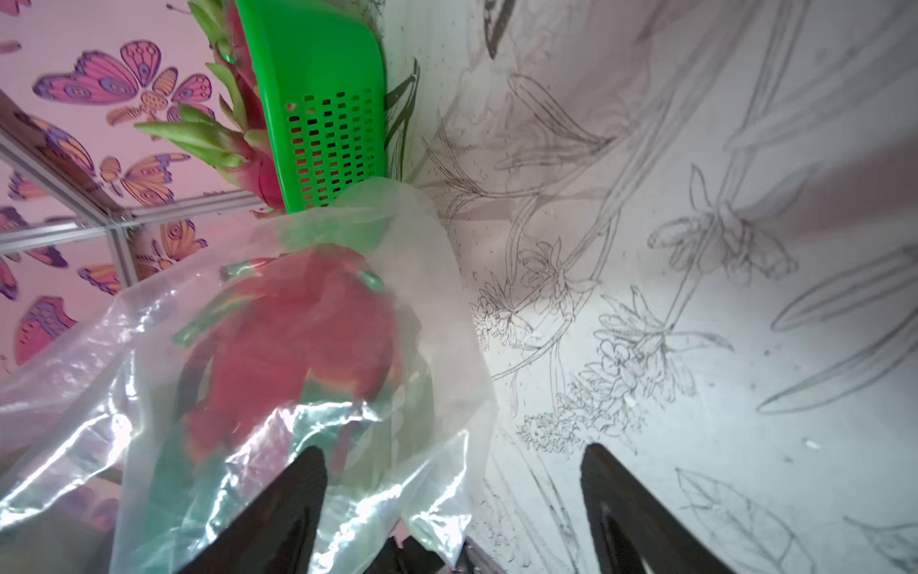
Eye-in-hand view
Along the gripper's pointing direction, the green basket @ <317, 58> lies ahead of the fingertips by 19.3 cm.
The arm's lateral step to align the jaws with the green basket @ <317, 58> is 9.2 cm left.
Seen from the hand camera, aiming at the green basket @ <317, 58> calls for a shift up.
